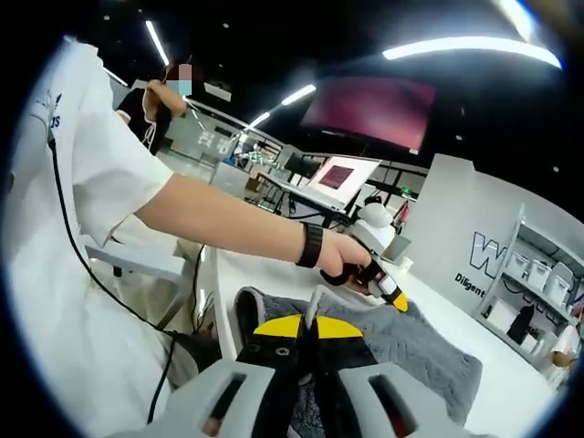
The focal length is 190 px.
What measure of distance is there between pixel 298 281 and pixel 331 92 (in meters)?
0.876

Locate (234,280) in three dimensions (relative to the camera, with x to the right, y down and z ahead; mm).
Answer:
(-79, 63, 213)

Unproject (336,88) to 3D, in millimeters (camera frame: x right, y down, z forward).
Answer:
(166, -674, 741)

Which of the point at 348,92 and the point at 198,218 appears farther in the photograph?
the point at 348,92

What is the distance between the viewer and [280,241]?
248 mm

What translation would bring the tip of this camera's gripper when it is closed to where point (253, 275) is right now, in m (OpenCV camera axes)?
(-0.077, 0.009, 0.122)

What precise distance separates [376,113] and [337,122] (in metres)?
0.172

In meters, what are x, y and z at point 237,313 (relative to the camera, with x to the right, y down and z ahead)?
(-0.056, 0.076, 0.152)

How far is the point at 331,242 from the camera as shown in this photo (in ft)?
0.889

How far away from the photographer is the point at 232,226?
228 millimetres

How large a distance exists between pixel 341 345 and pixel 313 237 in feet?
0.619

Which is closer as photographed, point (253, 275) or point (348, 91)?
point (253, 275)

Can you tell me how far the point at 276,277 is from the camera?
0.912 ft

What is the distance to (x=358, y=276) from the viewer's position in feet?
0.955

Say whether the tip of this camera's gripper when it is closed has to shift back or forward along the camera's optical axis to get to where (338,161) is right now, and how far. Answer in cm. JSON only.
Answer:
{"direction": "forward", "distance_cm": 66.5}

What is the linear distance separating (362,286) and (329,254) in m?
0.089

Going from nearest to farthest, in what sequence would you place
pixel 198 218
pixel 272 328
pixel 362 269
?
1. pixel 272 328
2. pixel 198 218
3. pixel 362 269

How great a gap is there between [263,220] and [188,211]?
0.098 m

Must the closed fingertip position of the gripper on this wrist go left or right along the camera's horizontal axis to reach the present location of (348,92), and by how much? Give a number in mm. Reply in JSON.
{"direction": "right", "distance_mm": 198}

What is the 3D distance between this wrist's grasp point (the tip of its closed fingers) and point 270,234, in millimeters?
135

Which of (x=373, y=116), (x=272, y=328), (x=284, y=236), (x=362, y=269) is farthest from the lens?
(x=373, y=116)

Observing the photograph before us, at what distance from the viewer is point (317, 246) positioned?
257mm

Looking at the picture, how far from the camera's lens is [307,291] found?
0.908 ft

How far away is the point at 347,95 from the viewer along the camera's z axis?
0.699m

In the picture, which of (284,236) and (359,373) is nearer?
(359,373)

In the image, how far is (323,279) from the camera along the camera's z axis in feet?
1.155

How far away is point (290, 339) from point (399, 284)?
69.3cm
